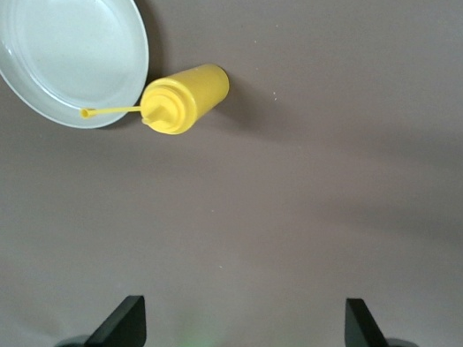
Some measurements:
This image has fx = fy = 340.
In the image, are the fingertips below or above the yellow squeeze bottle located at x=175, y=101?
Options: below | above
below
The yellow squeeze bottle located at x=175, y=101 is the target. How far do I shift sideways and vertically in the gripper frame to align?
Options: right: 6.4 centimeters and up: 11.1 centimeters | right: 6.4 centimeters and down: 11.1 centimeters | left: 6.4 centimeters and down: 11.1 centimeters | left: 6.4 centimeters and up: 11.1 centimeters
left: 6.4 centimeters and up: 11.1 centimeters
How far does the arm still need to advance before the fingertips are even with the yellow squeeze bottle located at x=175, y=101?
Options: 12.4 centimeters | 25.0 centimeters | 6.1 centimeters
12.4 centimeters
